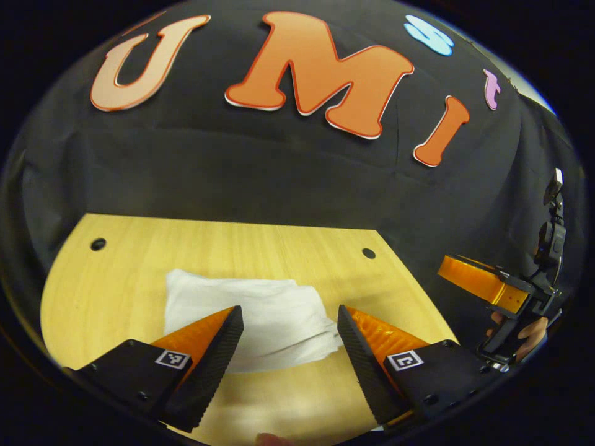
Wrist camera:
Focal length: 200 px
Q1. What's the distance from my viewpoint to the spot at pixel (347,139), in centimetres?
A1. 42.4

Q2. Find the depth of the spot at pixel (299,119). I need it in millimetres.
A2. 368

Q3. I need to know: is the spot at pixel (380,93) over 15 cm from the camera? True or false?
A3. True

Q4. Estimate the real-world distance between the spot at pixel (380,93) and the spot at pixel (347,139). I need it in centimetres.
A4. 15.7

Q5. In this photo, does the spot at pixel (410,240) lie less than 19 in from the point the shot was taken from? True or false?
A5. False

